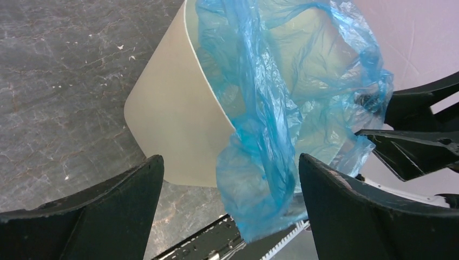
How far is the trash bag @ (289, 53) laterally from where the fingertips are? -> right: 6.7 cm
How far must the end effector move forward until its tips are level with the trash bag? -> 15.5 cm
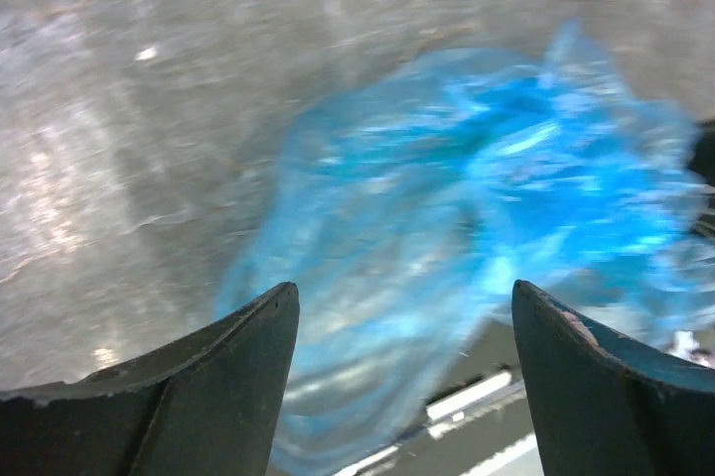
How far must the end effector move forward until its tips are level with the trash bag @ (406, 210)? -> 8.2 cm
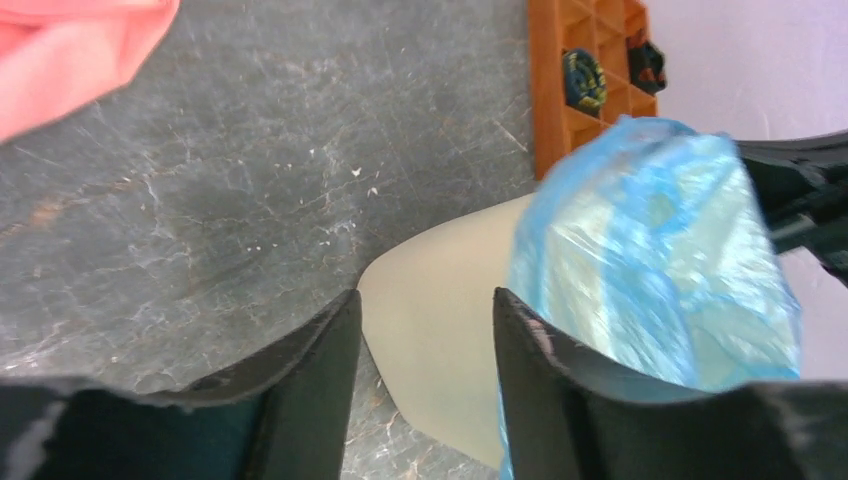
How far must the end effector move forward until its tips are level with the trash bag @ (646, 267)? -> 2.5 cm
